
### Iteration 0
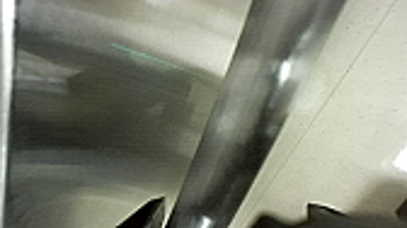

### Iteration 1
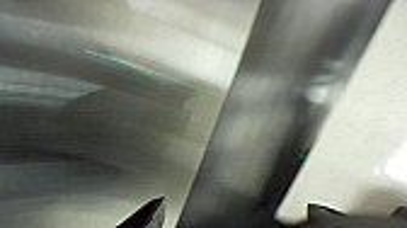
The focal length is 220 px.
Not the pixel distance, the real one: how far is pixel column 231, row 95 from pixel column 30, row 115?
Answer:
188 millimeters
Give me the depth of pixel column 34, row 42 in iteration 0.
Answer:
136 millimeters
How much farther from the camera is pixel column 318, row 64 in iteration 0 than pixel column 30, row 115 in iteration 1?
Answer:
550 millimeters
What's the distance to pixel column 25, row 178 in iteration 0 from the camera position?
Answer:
183 millimeters
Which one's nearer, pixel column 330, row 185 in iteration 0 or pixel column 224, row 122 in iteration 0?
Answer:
pixel column 224, row 122 in iteration 0
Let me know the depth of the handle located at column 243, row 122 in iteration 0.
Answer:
212 millimeters
